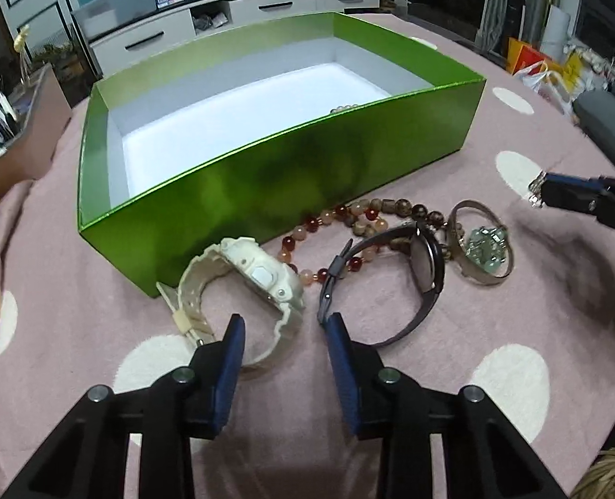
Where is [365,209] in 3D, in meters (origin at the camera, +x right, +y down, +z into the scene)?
(0.036, -0.024, 0.175)

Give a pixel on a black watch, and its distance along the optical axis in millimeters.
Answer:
[421, 256], 146 millimeters

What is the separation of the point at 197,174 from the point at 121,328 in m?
0.111

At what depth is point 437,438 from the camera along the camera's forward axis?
0.115 meters

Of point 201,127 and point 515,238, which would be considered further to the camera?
point 201,127

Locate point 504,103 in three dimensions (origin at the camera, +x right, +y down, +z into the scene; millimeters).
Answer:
(270, -193, 285)

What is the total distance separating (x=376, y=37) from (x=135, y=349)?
33.7 cm

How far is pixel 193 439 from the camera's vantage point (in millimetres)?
115

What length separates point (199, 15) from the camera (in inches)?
48.16

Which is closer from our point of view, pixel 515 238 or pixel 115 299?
pixel 115 299

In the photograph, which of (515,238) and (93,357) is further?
(515,238)

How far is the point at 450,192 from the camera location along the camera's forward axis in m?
0.199

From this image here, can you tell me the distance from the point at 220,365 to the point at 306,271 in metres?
0.086

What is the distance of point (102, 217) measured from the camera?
9.6cm

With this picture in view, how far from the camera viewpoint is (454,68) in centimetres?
18.0

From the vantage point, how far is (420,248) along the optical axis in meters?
0.146

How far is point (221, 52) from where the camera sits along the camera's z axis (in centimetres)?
23.5

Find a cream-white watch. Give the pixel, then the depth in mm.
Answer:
[256,279], 122 mm

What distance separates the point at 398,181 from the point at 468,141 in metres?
0.108
